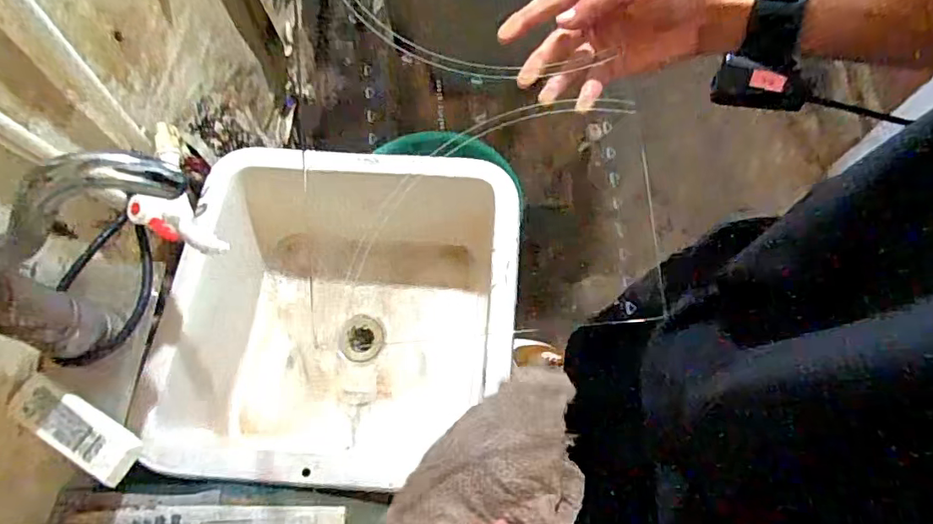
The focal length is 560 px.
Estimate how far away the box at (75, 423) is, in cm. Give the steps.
Edge pixels: (19, 388), (131, 468)
True size ≈ 12.9 cm
Apparent size = √((131 - 19)² + (468 - 388)²) = 138 px
Depth = focal length × true size / apparent size = 560 × 12.9 / 138 = 52.3 cm
